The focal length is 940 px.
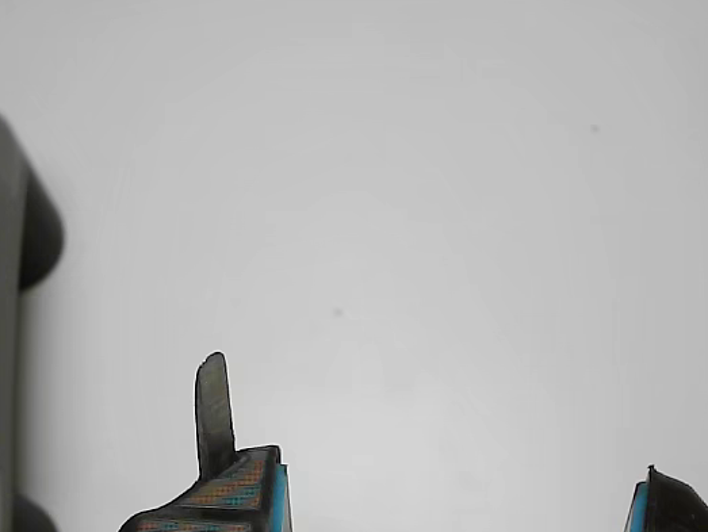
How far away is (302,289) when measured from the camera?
0.32 m

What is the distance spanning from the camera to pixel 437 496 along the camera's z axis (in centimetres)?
28.5

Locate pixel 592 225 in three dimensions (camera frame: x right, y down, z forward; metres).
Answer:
(0.085, -0.015, 0.327)

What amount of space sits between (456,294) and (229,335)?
78mm

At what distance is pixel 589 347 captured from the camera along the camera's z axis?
1.002 ft

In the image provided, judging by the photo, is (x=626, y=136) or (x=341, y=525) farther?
(x=626, y=136)

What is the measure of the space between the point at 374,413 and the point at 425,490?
3.1cm

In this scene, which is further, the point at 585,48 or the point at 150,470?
the point at 585,48

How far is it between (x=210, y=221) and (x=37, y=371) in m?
0.08

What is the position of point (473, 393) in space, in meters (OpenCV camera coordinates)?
(0.039, 0.041, 0.300)

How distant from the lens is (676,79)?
0.36 meters

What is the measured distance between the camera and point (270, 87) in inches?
14.30

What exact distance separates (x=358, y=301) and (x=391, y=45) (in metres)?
0.12

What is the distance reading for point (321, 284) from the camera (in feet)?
1.05

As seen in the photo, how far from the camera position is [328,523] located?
28.2 cm

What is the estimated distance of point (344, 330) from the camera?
313mm

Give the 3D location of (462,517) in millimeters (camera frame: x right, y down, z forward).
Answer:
(34, 78, 281)

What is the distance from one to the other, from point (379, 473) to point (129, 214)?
134 mm

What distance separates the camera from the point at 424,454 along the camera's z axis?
0.29 meters

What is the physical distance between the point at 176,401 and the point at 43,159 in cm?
12.1

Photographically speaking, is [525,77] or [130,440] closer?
[130,440]
